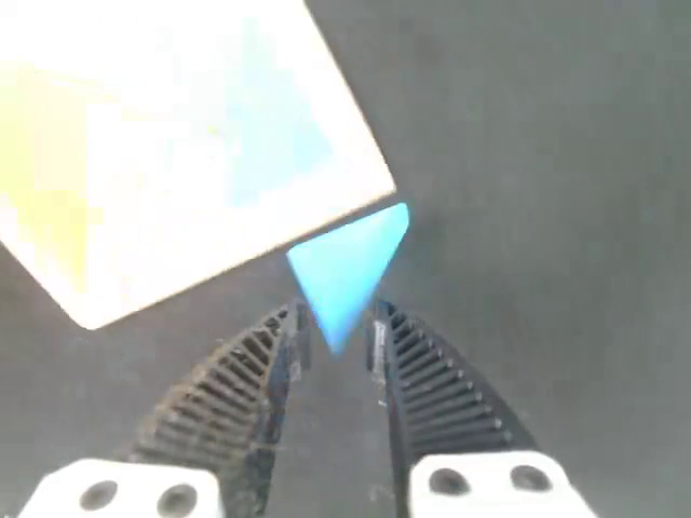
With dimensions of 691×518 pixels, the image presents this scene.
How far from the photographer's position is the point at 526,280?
179mm

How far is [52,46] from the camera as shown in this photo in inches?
5.50

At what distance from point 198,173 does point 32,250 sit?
0.065m

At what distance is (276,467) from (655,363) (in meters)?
0.163

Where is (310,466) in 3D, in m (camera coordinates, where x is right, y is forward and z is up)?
(-0.013, 0.217, -0.095)

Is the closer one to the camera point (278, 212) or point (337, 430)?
point (278, 212)

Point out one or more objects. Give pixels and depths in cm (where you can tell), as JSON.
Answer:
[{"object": "light blue triangle", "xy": [348, 271]}, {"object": "tray", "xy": [238, 253], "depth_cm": 17.0}]

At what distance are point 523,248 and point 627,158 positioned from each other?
0.143 feet

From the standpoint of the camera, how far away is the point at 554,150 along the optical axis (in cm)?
15.9

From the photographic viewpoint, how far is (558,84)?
0.151 metres

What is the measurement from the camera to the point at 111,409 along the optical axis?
202mm

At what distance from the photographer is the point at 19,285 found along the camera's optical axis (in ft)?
0.579

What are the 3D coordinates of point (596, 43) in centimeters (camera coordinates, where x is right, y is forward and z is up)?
(7.6, 14.6, 6.2)

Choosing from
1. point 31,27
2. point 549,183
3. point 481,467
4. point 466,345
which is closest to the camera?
point 481,467

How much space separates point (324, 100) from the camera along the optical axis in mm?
149

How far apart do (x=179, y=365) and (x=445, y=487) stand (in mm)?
140

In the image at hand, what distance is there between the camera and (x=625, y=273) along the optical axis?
17.9 cm

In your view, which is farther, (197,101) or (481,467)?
(197,101)
